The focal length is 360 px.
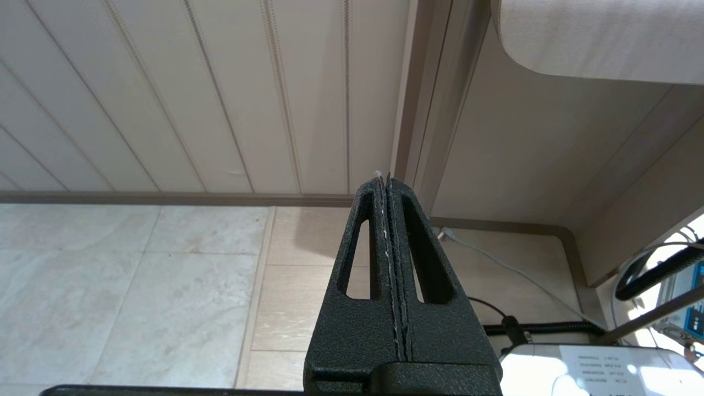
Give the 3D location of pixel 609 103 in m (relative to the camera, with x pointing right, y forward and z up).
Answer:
(0.436, 0.590, 0.169)

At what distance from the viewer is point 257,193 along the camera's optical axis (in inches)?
36.27

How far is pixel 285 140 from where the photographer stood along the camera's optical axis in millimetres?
768

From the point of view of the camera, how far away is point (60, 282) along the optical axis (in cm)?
84.0

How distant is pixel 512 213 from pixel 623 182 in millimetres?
230

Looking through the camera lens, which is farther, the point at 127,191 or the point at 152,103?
the point at 127,191

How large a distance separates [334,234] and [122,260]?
1.703 feet

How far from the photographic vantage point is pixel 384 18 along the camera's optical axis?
0.551 metres

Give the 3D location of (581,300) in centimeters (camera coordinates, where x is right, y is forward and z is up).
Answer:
(52.3, 79.2, -21.9)

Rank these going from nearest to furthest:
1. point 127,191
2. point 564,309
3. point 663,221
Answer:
point 663,221 → point 564,309 → point 127,191

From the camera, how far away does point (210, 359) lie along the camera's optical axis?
0.722m

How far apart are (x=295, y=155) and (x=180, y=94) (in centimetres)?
25.7

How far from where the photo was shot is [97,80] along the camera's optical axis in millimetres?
669

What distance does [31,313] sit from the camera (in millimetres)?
800

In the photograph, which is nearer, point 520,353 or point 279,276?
point 520,353

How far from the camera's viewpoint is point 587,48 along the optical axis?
170 mm

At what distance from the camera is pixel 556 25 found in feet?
0.538

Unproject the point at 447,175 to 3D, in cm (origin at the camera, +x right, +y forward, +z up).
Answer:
(21.3, 77.2, 6.1)

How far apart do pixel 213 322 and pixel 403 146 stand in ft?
1.797

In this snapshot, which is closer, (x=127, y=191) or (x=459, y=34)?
(x=459, y=34)

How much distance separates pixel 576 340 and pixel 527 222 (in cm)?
28.4

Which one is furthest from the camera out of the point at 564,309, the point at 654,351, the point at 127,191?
the point at 127,191

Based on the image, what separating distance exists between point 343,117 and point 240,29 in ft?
0.787
